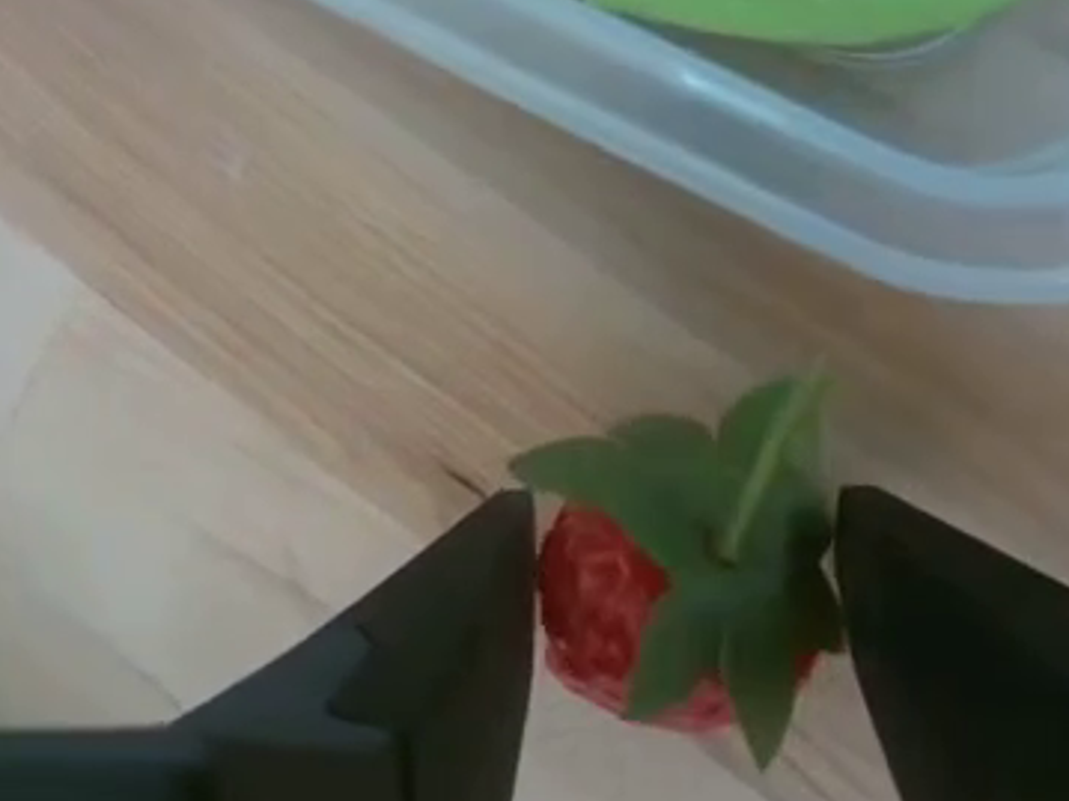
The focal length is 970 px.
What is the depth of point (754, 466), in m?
0.103
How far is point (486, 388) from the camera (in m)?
0.125
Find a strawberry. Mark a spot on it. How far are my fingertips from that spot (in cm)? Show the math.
Where the fingertips would meet: at (691, 522), depth ≈ 10.9 cm
Strawberry: at (689, 602), depth ≈ 9.4 cm
Forward = object depth - fingertip depth = 9.4 - 10.9 = -1.5 cm
Right of the fingertips ≈ -0.2 cm
Down from the fingertips ≈ 0.5 cm
Distance = sqrt(forward^2 + right^2 + down^2) = sqrt((-1.5)^2 + (-0.2)^2 + 0.5^2) = 1.6 cm
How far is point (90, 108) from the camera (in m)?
0.133
